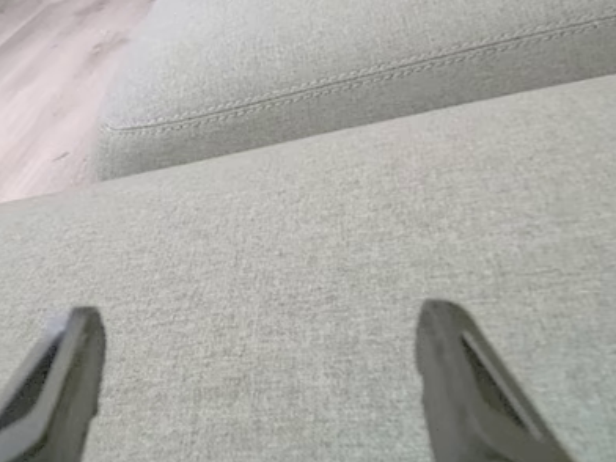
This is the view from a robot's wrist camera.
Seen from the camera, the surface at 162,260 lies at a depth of 26.9 cm.
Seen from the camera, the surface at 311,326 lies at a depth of 21.5 cm.
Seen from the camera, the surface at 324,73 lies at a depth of 52.2 cm.
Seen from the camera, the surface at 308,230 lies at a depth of 26.3 cm.
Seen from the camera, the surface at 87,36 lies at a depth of 214.9 cm.
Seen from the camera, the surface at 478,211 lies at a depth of 25.1 cm.
